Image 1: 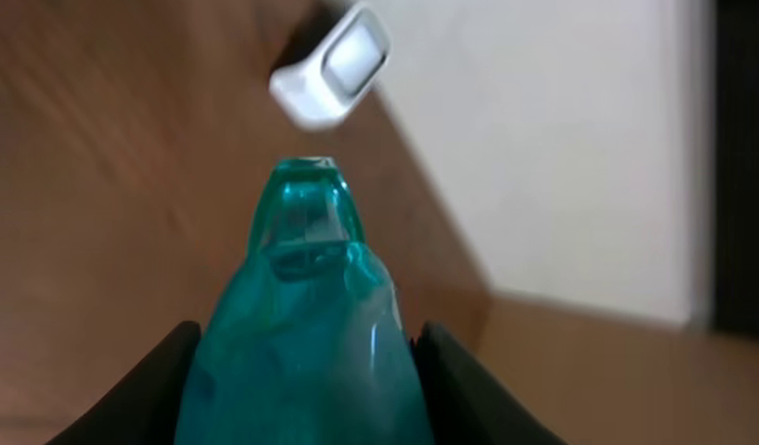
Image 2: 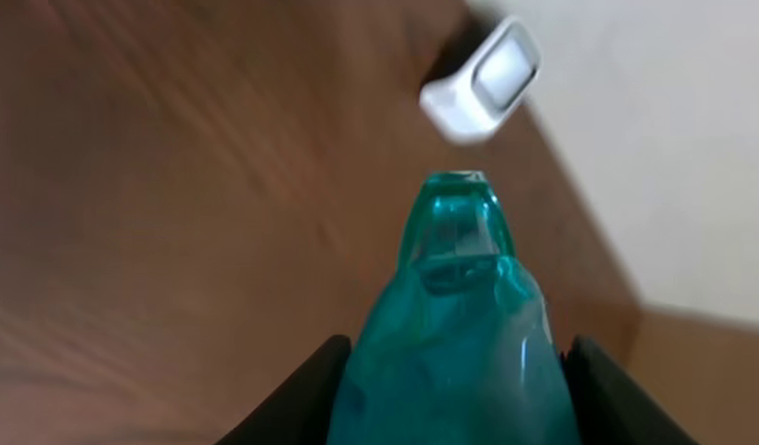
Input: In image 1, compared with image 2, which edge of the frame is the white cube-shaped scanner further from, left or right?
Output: right
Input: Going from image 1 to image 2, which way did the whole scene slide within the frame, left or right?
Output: right
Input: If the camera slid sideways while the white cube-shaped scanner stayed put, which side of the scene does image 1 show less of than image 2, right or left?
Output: left
